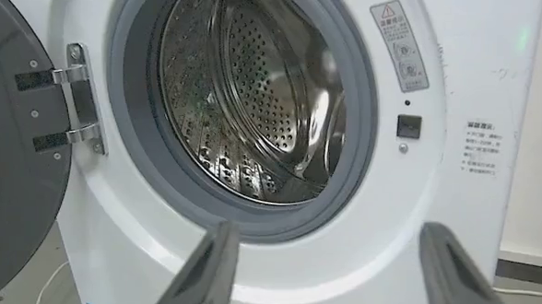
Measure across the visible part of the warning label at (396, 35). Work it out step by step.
Actual size ≈ 7.9 cm
Edges: (384, 3), (417, 89)
Apparent size = √((417 - 384)² + (89 - 3)²) = 92 px
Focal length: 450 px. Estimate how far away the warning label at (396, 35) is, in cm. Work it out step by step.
Distance = focal length · actual size / apparent size = 450 · 7.9 / 92 = 38.6 cm
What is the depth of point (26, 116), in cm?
51.3
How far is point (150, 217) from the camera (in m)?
0.61
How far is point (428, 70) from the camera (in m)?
0.40
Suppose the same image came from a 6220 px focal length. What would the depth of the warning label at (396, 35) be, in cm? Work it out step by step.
Distance = focal length · actual size / apparent size = 6220 · 7.9 / 92 = 534.1 cm
